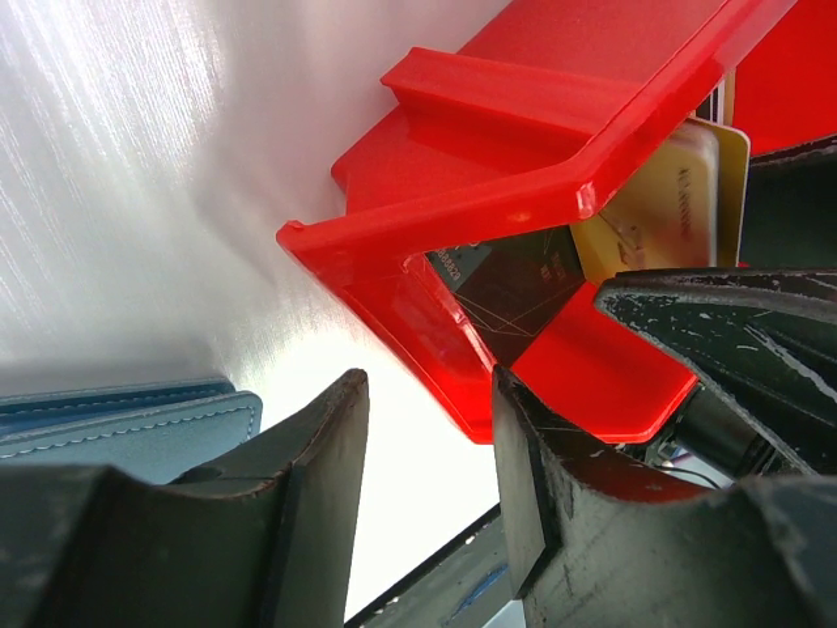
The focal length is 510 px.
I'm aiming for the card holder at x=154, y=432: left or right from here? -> Should be left.
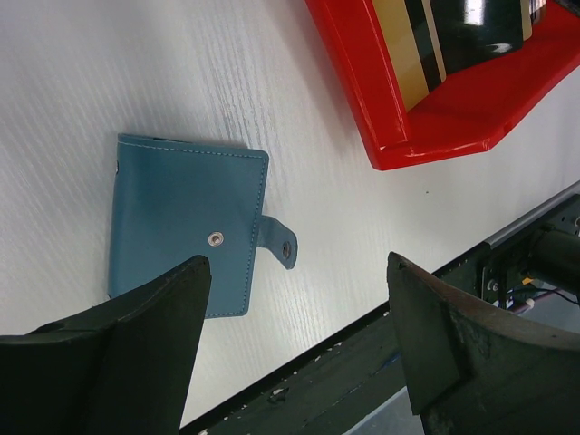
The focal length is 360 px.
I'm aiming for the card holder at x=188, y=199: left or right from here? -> Should be left.
